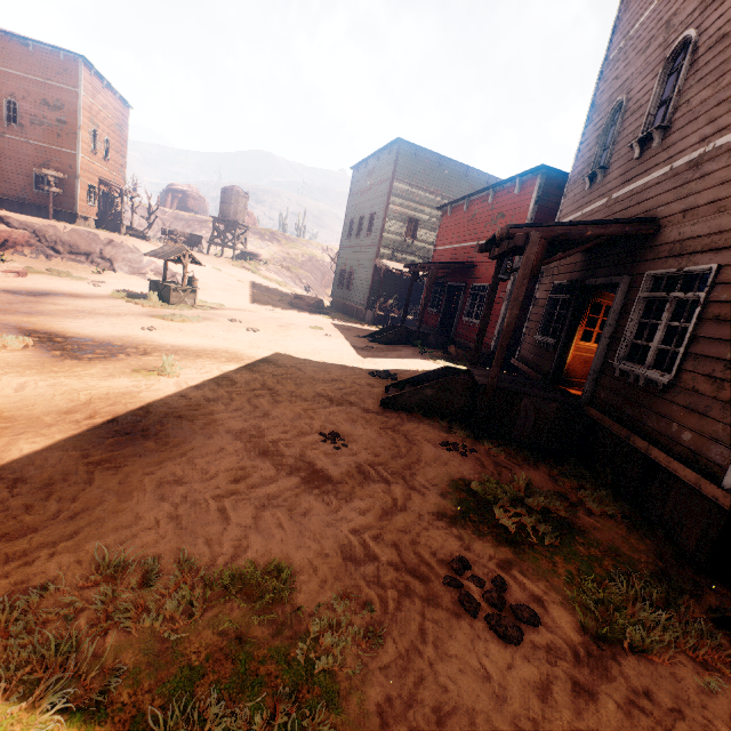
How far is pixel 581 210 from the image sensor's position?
8859 mm

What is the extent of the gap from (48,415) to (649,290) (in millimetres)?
8658

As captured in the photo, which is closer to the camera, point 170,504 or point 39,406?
point 170,504

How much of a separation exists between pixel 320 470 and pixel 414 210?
22.2 m

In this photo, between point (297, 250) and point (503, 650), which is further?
point (297, 250)

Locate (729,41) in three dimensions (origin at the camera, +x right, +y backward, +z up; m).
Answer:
(5.07, -5.09, 4.51)

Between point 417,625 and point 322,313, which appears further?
point 322,313

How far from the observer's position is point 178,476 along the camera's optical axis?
3.86 m

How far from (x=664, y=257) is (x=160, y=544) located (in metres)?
7.27

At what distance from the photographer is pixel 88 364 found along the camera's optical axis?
644 cm

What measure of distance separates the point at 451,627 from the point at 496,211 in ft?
48.0

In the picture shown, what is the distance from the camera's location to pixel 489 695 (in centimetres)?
229

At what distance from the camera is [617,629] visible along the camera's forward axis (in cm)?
278

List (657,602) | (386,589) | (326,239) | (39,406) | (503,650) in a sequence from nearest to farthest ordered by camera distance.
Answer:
(503,650), (386,589), (657,602), (39,406), (326,239)

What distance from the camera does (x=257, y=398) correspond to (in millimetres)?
6527

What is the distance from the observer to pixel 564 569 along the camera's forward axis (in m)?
3.49

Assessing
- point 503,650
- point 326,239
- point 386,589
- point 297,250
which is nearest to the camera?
point 503,650

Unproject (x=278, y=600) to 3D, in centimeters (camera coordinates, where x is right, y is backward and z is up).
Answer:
(-63, -264, -170)

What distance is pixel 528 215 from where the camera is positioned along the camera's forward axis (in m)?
12.2

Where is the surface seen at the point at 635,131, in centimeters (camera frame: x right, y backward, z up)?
(529, -715, 457)

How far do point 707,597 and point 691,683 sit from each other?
137 centimetres

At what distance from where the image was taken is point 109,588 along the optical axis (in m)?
2.41

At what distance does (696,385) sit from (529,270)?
2787 millimetres
